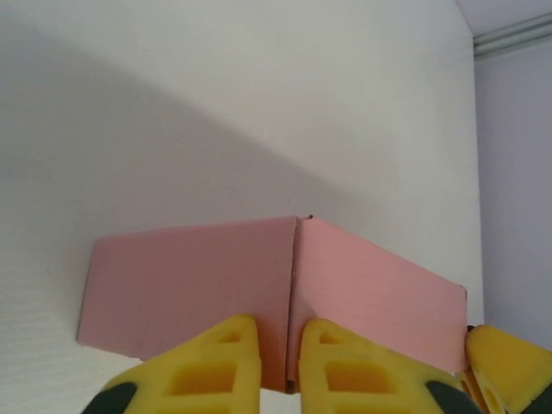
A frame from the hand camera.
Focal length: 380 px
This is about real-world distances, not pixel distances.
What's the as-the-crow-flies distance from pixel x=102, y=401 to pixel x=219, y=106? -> about 16.7 cm
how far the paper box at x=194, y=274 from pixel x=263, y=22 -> about 18.5 cm
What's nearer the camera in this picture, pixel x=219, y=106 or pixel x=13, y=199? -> pixel x=13, y=199
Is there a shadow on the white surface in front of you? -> Yes, a shadow falls across the white surface.
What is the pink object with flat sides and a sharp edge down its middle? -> A cardboard box.
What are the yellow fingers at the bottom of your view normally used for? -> They are used for gripping and holding objects.
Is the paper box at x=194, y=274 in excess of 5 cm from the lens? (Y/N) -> Y
